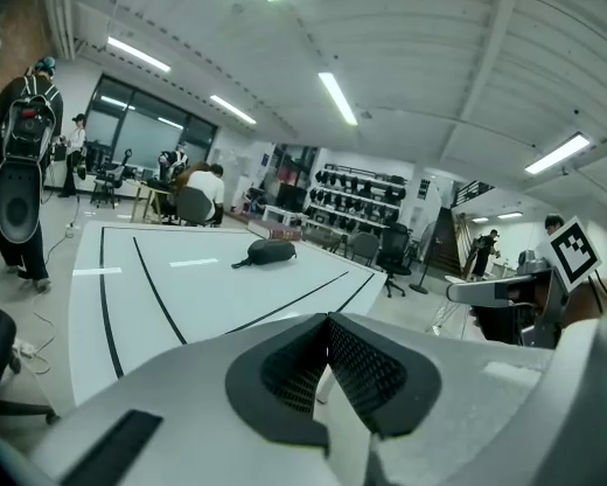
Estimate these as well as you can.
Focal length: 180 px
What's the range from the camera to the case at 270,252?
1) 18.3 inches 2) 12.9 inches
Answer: 1
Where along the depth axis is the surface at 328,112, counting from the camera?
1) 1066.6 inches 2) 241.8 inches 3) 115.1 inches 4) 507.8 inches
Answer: 3
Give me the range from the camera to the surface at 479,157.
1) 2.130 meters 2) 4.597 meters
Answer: 1
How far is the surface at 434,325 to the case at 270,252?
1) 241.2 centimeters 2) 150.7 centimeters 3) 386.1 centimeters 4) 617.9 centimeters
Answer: 1
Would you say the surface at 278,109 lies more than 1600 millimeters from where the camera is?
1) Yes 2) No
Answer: 1
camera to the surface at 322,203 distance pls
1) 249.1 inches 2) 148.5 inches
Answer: 2
